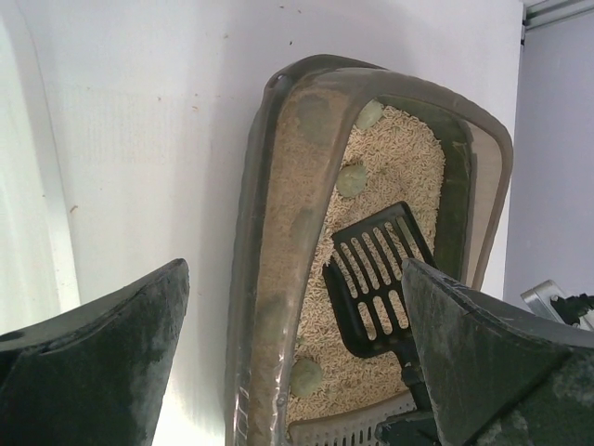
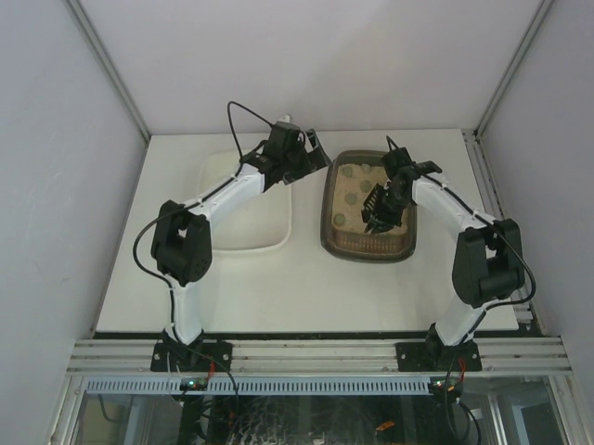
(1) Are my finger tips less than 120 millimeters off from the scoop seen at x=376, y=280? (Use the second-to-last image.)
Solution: No
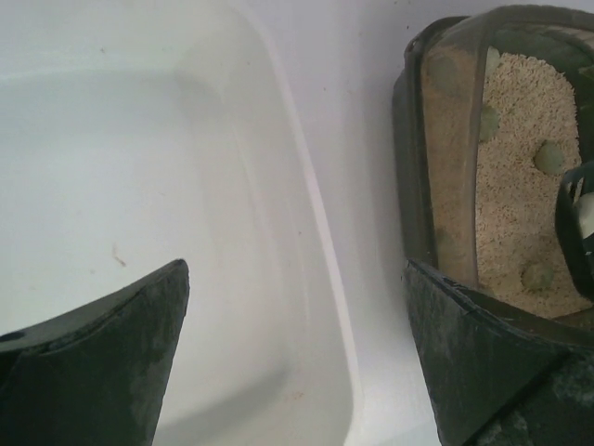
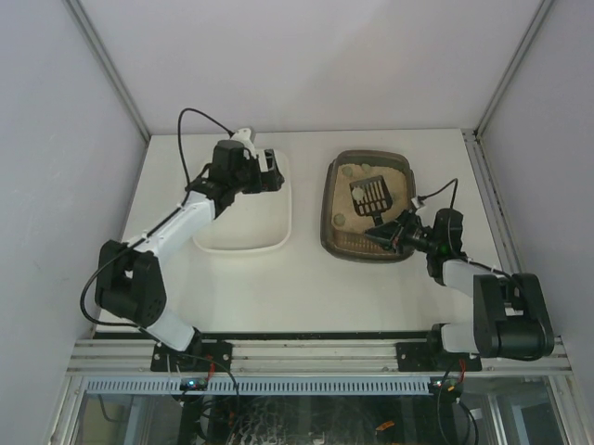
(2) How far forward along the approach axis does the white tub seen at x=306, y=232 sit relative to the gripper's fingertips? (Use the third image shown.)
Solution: 83 millimeters
